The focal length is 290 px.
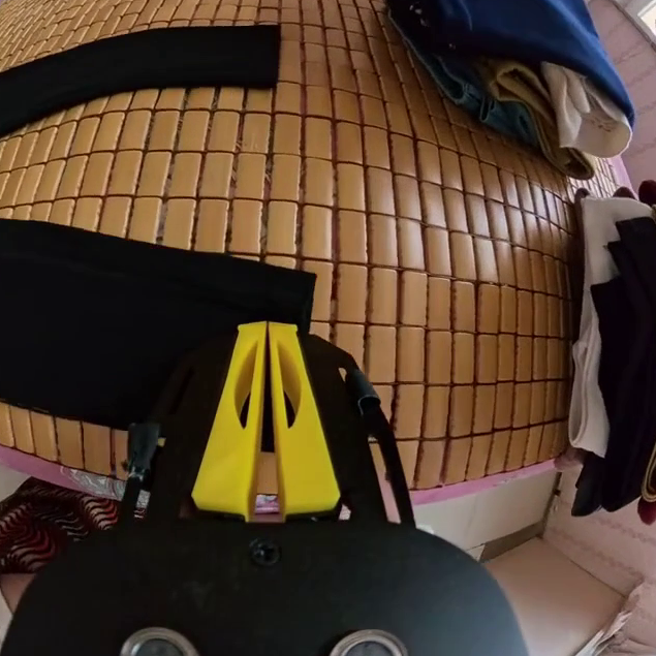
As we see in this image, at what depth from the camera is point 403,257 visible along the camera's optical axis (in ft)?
0.664

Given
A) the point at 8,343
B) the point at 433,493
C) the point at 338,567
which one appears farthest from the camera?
the point at 433,493

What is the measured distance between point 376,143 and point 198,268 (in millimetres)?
167

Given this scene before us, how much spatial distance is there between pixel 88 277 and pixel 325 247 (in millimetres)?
161

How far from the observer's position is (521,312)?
0.230m

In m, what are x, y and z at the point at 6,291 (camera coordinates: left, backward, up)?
(0.232, -0.122, 0.027)

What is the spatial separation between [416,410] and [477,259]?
128 millimetres

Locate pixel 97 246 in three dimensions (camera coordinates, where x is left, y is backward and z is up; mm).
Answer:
(150, -146, 56)

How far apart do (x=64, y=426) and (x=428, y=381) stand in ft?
0.850

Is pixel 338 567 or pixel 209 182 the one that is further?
pixel 209 182

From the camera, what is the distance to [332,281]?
0.188 meters

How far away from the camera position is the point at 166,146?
0.163 metres

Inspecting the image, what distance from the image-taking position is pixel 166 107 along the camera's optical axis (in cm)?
16.2

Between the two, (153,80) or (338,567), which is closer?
(338,567)

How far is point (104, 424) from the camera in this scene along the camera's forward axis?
0.143 meters

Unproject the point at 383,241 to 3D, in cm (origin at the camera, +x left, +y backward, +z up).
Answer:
(-4.0, -19.9, 6.0)

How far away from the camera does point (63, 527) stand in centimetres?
24.1

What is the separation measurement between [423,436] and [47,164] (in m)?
0.365

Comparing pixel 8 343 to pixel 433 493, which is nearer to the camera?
pixel 8 343

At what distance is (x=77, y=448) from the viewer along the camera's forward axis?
0.448ft

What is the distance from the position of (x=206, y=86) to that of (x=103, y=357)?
0.225 m

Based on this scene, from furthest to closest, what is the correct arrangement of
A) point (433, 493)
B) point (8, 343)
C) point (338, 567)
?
point (433, 493)
point (8, 343)
point (338, 567)

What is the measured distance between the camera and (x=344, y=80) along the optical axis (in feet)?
0.666
